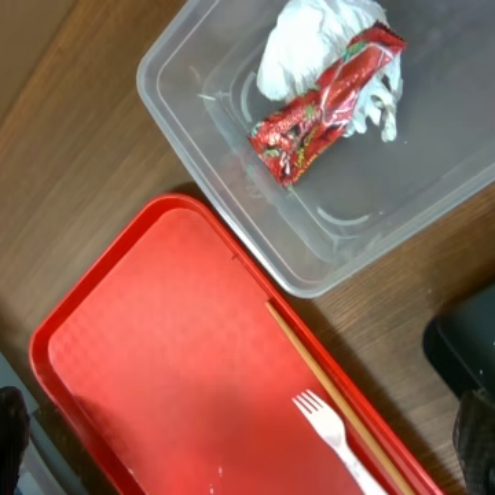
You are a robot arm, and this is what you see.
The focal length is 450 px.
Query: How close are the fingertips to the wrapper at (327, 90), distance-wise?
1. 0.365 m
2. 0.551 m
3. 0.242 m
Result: 3. 0.242 m
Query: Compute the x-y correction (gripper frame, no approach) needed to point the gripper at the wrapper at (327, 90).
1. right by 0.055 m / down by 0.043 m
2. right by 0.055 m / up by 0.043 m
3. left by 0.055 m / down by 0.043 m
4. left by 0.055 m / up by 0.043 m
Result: 2. right by 0.055 m / up by 0.043 m
